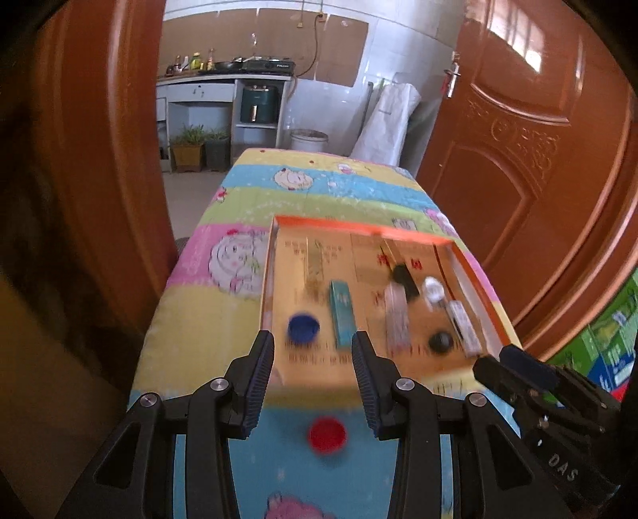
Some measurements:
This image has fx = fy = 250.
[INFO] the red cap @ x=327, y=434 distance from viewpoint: 7 in
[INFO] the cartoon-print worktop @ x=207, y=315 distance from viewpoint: 9 in
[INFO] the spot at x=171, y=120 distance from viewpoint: 51 in
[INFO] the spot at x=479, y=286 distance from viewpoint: 12 in
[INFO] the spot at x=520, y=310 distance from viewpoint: 20 in
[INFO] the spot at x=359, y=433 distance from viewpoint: 7 in
